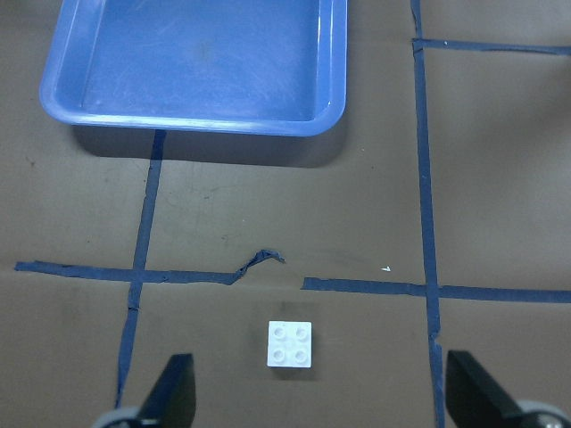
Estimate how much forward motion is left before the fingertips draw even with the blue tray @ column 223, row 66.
About 25.7cm.
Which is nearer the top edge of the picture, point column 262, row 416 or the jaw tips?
The jaw tips.
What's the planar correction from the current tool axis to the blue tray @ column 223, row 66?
Left by 7.4cm, then up by 17.2cm.
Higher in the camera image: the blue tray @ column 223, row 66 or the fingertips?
The blue tray @ column 223, row 66.
